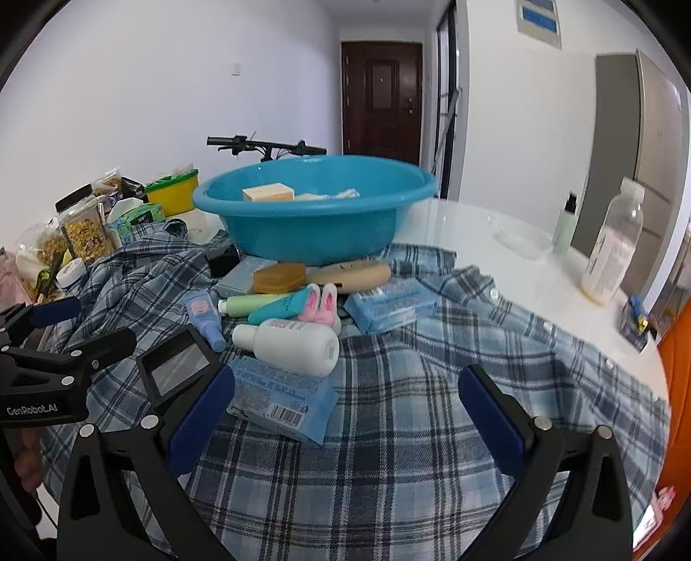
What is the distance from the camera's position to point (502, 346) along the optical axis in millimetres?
202

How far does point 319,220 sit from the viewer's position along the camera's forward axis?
9.83 inches

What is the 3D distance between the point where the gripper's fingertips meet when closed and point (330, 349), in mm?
55

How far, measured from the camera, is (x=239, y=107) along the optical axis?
114.3cm

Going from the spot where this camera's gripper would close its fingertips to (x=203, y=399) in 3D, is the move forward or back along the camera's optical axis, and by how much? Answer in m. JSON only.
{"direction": "back", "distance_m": 0.056}

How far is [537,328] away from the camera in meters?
0.220

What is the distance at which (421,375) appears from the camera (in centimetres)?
18.2

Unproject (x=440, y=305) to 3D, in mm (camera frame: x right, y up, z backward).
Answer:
(97, -17, -255)

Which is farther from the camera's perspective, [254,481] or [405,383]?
[405,383]

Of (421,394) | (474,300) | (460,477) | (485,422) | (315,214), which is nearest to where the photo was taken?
(485,422)

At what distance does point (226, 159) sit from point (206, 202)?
1.192 metres

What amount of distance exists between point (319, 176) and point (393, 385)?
428mm

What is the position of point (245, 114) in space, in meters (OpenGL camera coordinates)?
(-0.574, 1.020, -1.230)

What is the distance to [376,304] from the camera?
23.0 centimetres

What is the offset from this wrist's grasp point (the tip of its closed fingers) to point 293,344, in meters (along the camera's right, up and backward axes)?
(-0.035, -0.001, -0.047)

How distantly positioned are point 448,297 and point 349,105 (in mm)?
4206

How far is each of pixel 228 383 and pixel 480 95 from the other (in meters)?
1.679

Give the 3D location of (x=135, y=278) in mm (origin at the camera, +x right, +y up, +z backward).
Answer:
(-269, 13, -264)

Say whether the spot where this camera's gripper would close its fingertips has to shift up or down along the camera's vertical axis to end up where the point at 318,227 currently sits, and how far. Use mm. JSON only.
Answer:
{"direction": "up", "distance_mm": 97}

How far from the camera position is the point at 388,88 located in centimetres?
309.8

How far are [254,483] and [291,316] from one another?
5.15 inches

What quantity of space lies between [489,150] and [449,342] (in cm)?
152.5

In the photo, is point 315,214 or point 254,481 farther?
point 315,214

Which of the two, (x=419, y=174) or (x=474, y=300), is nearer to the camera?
(x=474, y=300)

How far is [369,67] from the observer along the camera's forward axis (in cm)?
294.2

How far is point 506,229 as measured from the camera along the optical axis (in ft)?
1.428

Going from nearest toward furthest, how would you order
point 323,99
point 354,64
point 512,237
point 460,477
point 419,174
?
point 460,477, point 419,174, point 512,237, point 323,99, point 354,64
